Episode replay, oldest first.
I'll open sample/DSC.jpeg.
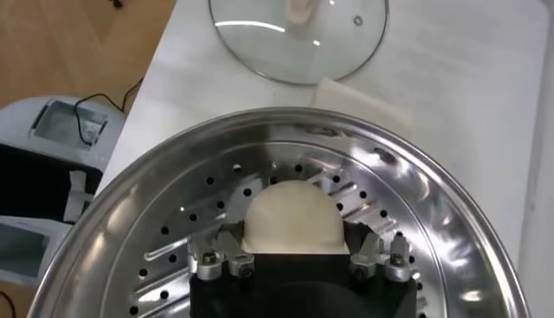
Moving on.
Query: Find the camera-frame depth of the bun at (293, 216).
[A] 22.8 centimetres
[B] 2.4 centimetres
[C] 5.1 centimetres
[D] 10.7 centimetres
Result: A
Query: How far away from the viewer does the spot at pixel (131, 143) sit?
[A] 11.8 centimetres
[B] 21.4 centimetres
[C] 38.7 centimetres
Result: C
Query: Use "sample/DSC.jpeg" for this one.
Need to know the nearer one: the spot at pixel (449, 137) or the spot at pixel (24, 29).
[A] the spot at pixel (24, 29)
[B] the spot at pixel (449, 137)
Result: B
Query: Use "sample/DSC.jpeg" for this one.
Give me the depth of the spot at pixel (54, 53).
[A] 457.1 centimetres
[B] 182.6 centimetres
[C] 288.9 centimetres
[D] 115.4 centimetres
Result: D
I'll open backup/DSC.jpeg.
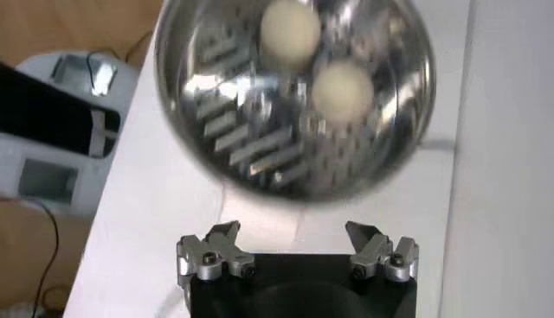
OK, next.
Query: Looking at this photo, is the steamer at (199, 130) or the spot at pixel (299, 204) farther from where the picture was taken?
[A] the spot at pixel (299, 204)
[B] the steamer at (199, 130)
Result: B
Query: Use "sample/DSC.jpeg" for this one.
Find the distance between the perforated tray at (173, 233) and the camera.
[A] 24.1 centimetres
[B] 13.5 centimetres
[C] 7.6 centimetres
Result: A
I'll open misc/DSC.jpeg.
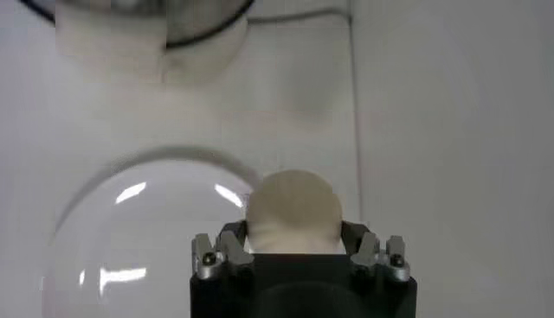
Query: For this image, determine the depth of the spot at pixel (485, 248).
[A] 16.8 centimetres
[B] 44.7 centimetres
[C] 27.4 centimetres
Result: C
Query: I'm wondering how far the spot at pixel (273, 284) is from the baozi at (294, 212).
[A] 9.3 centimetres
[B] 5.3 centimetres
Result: A
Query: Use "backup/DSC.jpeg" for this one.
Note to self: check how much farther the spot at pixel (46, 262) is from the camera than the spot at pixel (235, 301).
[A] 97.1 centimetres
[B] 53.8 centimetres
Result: A
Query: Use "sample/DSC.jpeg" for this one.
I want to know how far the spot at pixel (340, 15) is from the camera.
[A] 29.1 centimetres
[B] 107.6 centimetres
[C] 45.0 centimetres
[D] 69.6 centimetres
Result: C
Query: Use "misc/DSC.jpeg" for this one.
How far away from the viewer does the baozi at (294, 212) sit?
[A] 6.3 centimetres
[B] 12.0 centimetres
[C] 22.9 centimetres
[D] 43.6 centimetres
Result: C
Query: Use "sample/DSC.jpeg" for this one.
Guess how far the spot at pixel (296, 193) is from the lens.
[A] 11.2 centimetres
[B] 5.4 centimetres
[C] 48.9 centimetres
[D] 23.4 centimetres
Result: D
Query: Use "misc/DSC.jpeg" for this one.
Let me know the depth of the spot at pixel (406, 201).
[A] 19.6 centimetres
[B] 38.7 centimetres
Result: B
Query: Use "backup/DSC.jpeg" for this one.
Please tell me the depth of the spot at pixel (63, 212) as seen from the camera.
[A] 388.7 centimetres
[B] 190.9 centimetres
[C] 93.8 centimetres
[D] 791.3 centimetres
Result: C
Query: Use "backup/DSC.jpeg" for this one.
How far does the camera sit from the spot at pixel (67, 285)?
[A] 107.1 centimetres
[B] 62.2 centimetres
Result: A
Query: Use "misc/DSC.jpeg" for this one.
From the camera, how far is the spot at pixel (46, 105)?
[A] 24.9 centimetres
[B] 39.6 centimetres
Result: B
